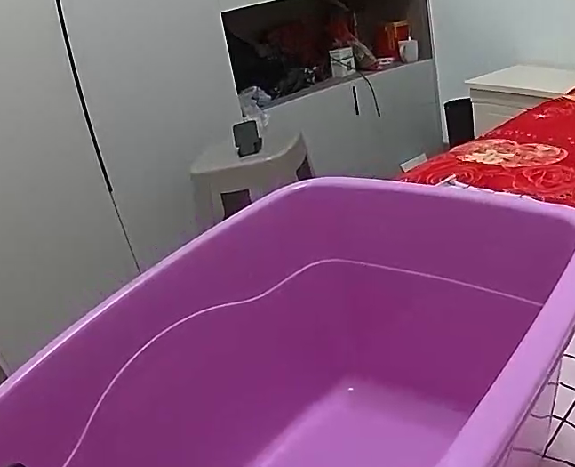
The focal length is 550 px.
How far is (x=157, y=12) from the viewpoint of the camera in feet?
5.042

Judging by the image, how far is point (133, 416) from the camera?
0.337 meters

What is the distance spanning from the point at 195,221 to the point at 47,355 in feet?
4.932

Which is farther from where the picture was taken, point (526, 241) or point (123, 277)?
point (123, 277)

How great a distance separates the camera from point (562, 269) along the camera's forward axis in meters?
0.299

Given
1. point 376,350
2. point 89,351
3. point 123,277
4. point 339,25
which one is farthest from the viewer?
point 339,25

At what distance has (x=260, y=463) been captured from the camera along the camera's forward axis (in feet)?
1.347

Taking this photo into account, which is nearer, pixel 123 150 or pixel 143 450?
pixel 143 450

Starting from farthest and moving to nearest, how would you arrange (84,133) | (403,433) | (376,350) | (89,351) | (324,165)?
(324,165)
(84,133)
(376,350)
(403,433)
(89,351)

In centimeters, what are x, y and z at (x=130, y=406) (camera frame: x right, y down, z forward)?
(-10.6, 10.5, 33.5)

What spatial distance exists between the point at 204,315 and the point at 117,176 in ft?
4.325

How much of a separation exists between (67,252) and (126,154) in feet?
1.070

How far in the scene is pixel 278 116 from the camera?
6.311ft

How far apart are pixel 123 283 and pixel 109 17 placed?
2.643 feet

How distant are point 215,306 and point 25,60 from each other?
129.4cm

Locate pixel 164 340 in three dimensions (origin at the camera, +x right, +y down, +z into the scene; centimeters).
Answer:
(-8.3, 6.7, 35.6)

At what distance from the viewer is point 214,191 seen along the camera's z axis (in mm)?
1467

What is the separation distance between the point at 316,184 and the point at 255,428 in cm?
19.5

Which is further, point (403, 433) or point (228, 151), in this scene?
point (228, 151)

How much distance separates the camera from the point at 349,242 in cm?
42.3

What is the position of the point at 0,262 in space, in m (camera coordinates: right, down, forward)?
(-0.824, 0.030, 1.409)

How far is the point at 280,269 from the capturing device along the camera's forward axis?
422 millimetres

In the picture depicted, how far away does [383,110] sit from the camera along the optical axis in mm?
2221
